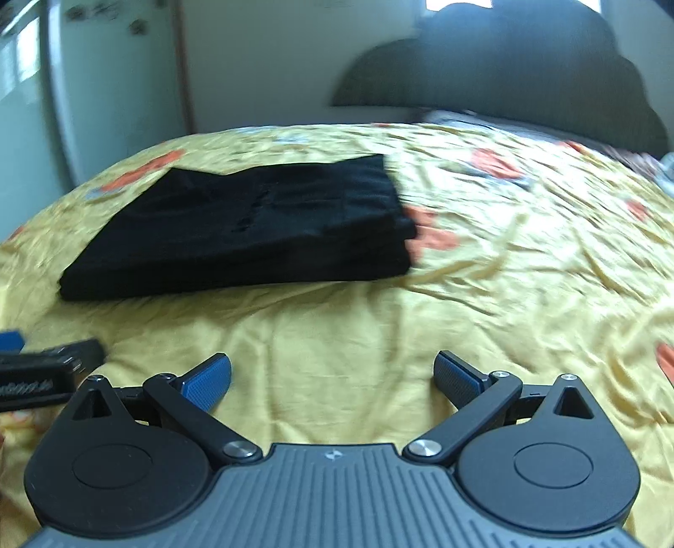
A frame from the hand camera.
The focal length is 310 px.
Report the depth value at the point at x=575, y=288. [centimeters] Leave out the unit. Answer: 18.3
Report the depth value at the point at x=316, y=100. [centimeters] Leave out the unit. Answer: 124.5
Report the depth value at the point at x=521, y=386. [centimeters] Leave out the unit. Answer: 8.0
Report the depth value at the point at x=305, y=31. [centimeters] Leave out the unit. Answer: 104.4
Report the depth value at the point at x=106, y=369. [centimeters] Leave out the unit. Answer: 14.2
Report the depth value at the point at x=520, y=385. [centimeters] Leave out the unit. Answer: 8.0
